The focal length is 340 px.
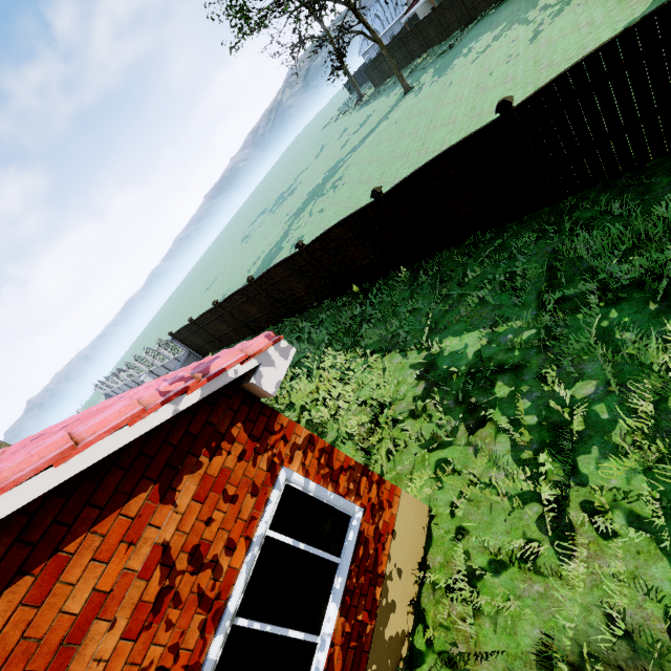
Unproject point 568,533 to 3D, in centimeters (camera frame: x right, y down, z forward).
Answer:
(271, 230, 390)

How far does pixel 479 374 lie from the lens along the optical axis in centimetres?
617

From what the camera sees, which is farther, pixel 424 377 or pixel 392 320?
pixel 392 320

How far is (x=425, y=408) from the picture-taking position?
21.7ft

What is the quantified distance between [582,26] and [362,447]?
16365 millimetres

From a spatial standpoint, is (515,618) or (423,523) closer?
(515,618)

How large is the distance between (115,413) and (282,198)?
151 ft

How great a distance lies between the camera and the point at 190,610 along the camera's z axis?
2865 mm

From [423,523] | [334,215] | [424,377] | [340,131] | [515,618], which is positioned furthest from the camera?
[340,131]

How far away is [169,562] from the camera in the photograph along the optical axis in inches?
112

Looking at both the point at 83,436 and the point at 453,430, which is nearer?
the point at 83,436

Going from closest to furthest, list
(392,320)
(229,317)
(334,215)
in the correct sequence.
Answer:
1. (392,320)
2. (229,317)
3. (334,215)

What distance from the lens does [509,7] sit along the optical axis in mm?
20609

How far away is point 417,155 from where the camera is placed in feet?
52.4

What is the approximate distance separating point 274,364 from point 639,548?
170 inches

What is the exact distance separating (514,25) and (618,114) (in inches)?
690

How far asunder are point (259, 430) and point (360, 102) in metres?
53.3

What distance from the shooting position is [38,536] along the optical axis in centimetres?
235

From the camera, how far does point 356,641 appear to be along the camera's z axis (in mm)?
3906

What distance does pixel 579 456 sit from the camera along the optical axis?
14.3 feet

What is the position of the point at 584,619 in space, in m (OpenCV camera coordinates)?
(2.59, 2.96, 3.50)

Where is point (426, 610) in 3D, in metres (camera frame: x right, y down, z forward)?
(1.22, 3.72, 4.53)

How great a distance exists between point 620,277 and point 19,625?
307 inches
